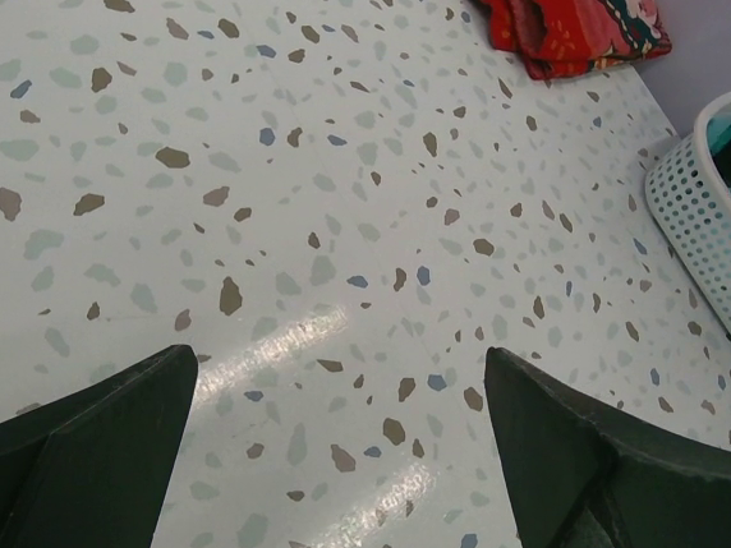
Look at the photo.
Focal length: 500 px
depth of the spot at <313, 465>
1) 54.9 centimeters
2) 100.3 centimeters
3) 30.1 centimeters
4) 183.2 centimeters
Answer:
3
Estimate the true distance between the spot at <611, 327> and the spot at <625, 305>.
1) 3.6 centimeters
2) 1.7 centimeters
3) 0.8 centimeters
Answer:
1
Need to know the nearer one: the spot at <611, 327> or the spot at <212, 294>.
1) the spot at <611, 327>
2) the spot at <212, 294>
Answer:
2
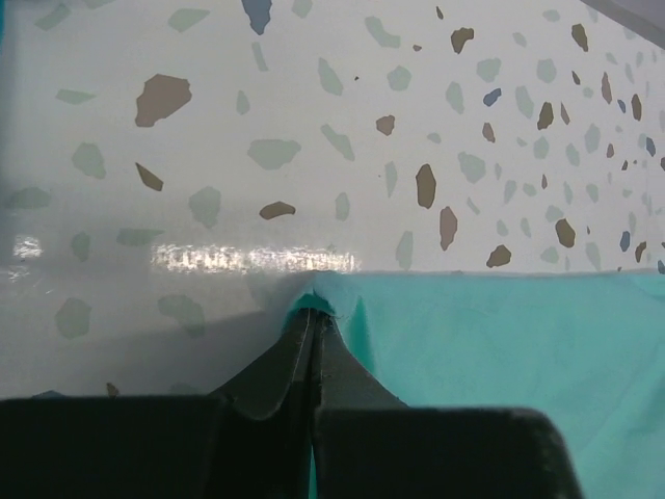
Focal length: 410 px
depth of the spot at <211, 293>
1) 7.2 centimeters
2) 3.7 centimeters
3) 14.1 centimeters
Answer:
3
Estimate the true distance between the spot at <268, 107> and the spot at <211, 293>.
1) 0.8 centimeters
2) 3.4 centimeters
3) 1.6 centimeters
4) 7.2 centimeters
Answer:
4
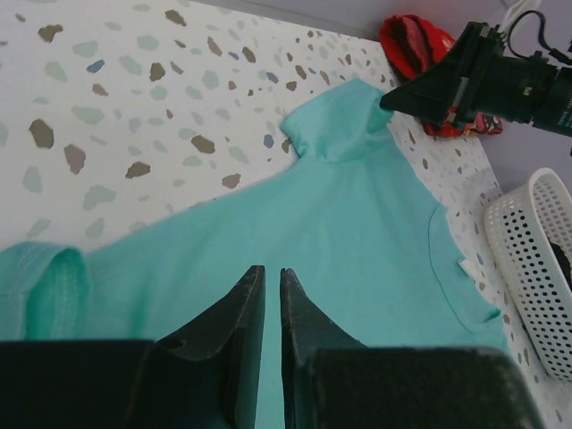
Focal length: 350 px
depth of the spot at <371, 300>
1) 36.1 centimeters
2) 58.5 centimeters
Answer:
1
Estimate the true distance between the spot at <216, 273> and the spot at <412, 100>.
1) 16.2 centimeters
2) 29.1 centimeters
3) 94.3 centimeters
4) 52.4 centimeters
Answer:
2
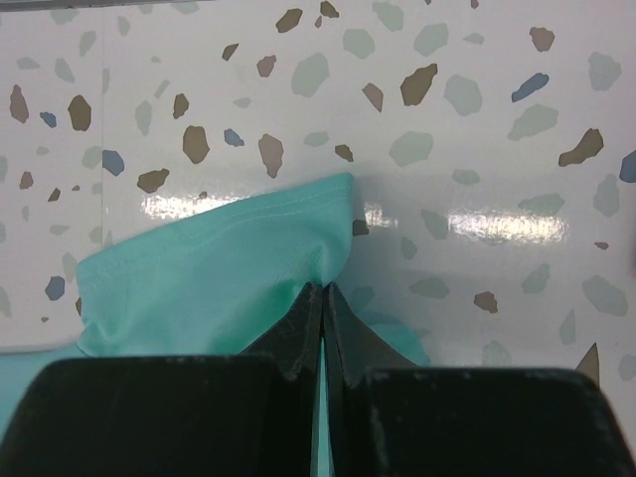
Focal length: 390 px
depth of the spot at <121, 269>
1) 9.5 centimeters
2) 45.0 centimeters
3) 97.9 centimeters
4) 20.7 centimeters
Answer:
4
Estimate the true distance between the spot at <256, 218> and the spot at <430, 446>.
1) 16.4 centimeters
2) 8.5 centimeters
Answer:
1
